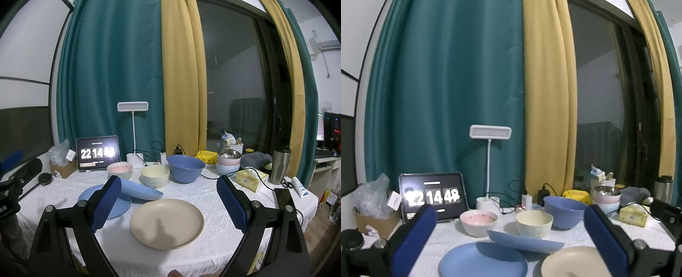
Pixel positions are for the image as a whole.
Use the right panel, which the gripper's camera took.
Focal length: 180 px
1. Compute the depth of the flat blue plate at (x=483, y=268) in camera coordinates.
321 millimeters
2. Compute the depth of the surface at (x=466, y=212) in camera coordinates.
542 millimeters
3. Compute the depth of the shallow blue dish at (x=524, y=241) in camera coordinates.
318 millimeters
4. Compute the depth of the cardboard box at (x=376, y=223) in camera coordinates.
358 millimeters
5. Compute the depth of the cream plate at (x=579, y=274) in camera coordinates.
291 millimeters
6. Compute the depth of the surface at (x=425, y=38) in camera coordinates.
596 millimeters
